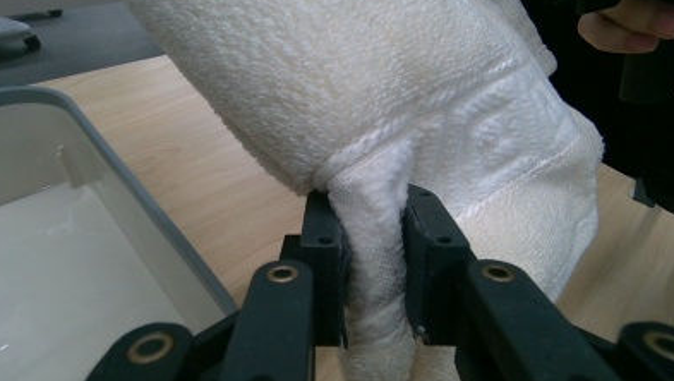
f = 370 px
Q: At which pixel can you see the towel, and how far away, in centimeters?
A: x=414, y=100, 9.5 centimetres
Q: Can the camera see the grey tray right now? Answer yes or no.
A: Yes.
